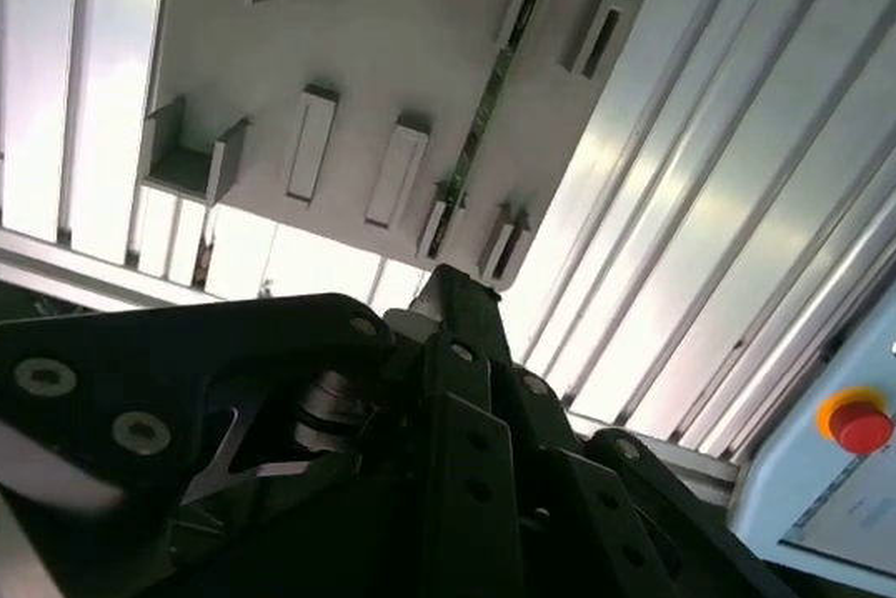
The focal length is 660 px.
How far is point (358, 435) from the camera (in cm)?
11.5
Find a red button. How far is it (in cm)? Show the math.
Position in the image: (861, 428)
Edges: (840, 407), (880, 447)
Apparent span = √((880 − 840)² + (447 − 407)²) = 57 px
Real span ≈ 3.0 cm
Depth = focal length × real span ÷ apparent span = 660 × 3.0 ÷ 57 = 34.7 cm
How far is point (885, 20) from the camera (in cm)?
30.1
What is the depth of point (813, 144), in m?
0.332
